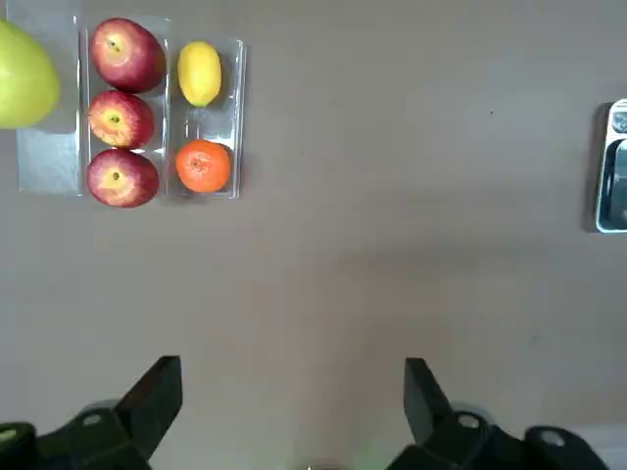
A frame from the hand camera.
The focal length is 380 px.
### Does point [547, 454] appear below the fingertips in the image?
Yes.

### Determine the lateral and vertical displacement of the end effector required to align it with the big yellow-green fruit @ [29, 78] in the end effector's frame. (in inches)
Left by 11.4 inches, up by 7.3 inches.

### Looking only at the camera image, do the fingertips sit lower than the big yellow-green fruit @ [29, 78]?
Yes.

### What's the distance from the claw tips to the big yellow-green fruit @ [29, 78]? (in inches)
Roughly 16.9 inches.

